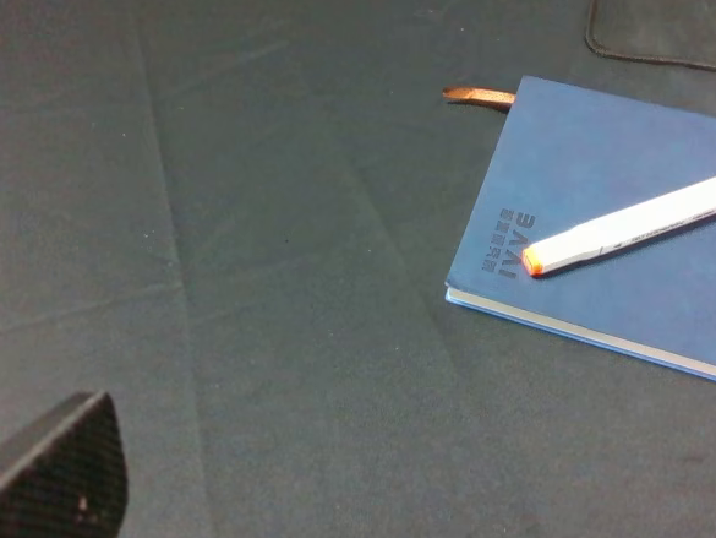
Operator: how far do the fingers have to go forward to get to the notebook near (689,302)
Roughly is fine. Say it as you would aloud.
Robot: twenty-three centimetres
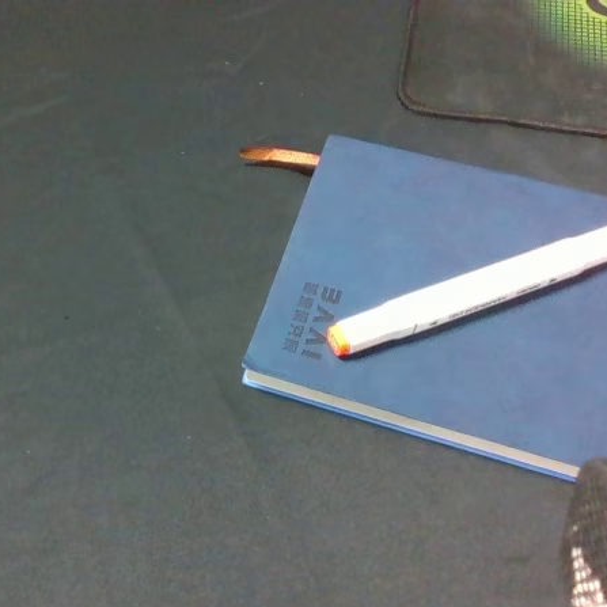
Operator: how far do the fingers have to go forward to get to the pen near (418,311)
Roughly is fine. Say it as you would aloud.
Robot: twenty-five centimetres
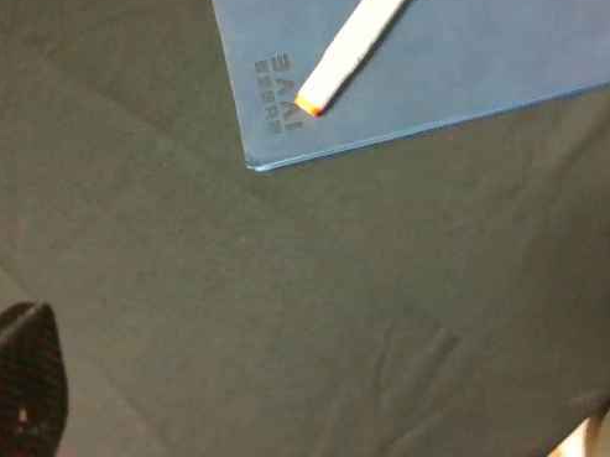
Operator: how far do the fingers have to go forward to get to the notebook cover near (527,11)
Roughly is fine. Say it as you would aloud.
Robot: twenty-eight centimetres
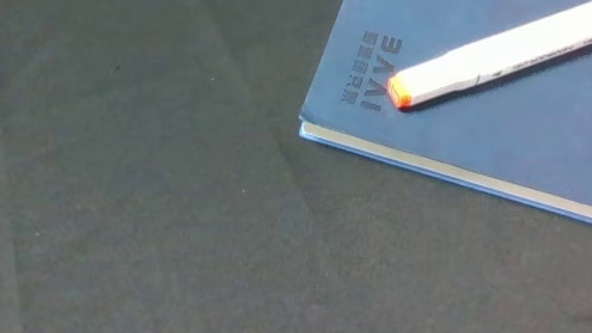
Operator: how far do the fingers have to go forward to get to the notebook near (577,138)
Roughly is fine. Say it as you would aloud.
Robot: twenty-three centimetres
